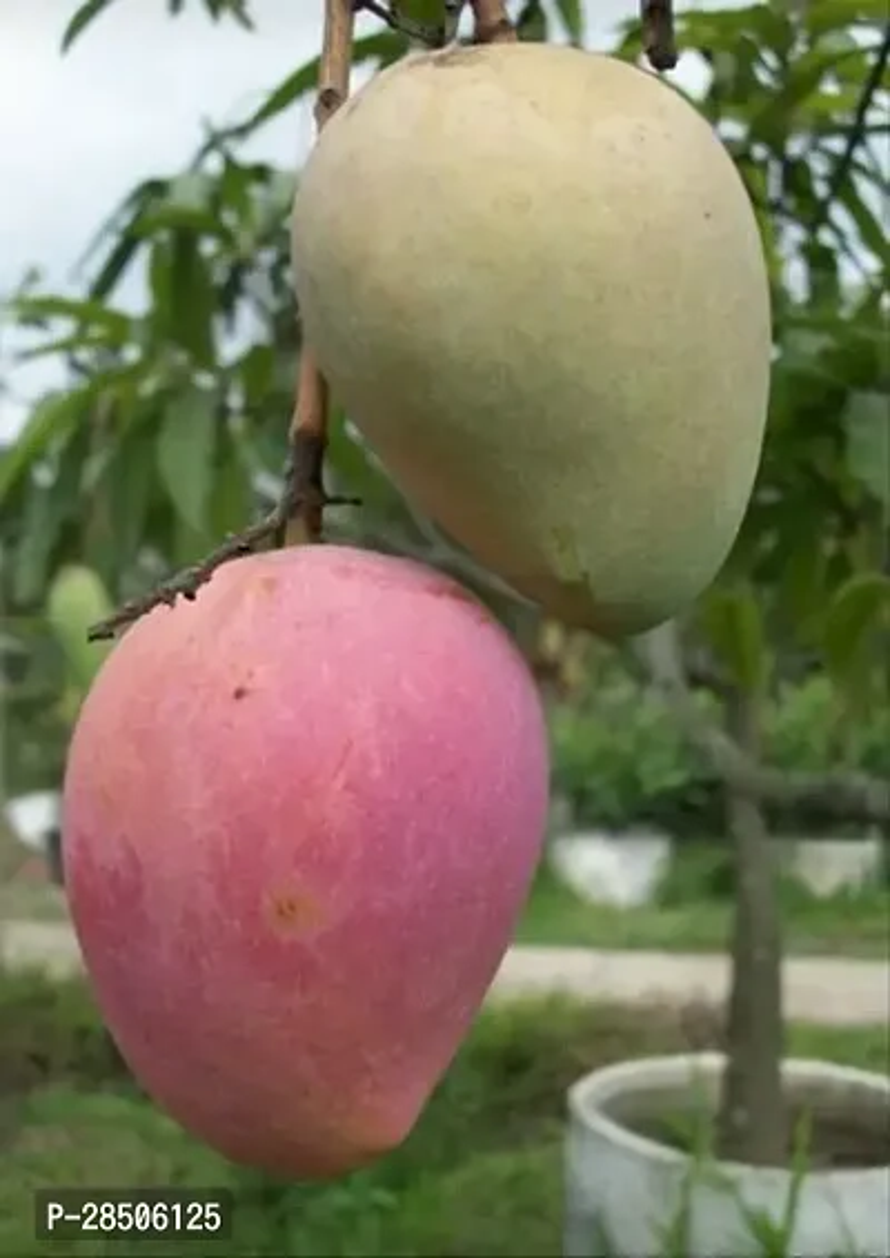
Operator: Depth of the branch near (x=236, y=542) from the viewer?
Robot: 66.4 centimetres, roughly.
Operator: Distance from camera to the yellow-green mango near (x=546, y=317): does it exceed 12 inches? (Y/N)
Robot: Y.
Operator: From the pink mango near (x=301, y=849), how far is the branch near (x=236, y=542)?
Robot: Straight line: 6.9 centimetres.
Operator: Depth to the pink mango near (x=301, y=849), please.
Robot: I'd estimate 63.2 centimetres.
